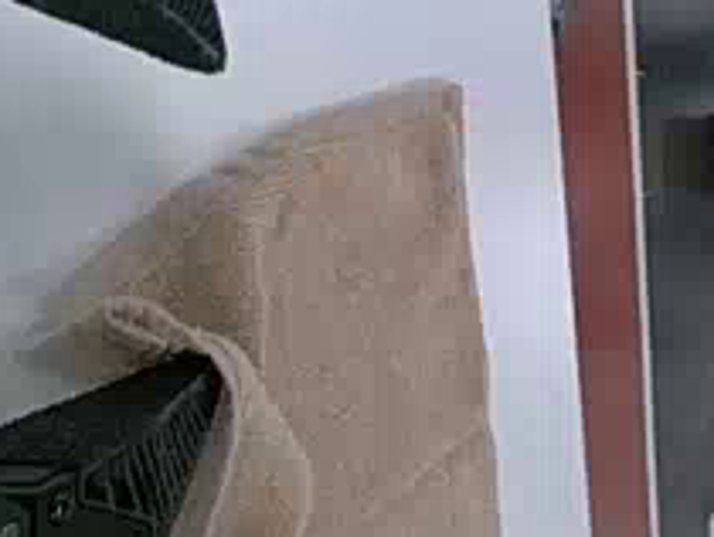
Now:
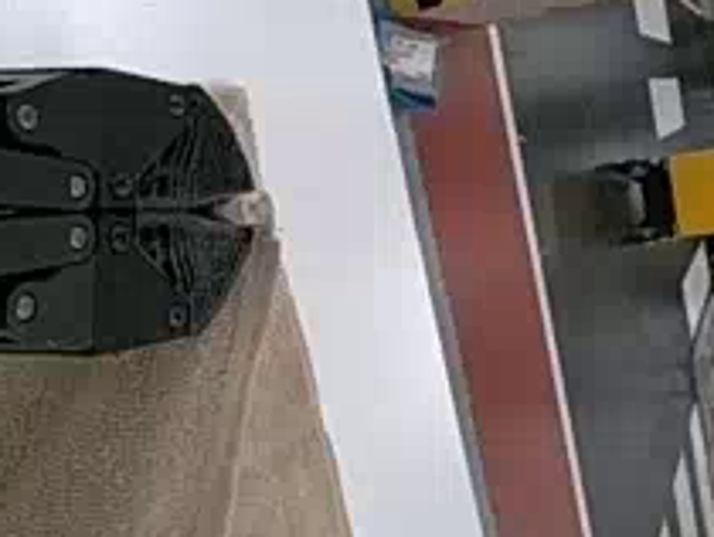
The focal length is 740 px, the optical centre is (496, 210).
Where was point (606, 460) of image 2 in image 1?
[680, 411]
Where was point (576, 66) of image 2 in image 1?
[705, 4]
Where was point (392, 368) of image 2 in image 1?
[520, 303]
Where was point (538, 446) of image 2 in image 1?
[615, 387]
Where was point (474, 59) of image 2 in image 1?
out of view
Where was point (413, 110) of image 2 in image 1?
hidden
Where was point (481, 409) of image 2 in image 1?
hidden
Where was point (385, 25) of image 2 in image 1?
out of view
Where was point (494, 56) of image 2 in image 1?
out of view
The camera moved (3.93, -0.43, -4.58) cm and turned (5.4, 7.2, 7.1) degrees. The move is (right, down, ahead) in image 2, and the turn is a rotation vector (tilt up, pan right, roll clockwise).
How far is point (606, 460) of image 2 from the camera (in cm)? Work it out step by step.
Match in image 1: (680, 411)
Lens distortion: small
With the camera's turn undone = (680, 411) rotated by (-5.4, -7.2, -7.1) degrees = (615, 463)
Disparity in x = 615 - 606 = 9 px, too small to triangulate
Depth by eye ≈ 376.4 cm
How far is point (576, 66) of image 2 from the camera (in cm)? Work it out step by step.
Match in image 1: (705, 4)
Lens distortion: small
With the camera's turn undone = (705, 4) rotated by (-5.4, -7.2, -7.1) degrees = (583, 64)
Disparity in x = 583 - 576 = 7 px, too small to triangulate
Depth by eye ≈ 429.7 cm
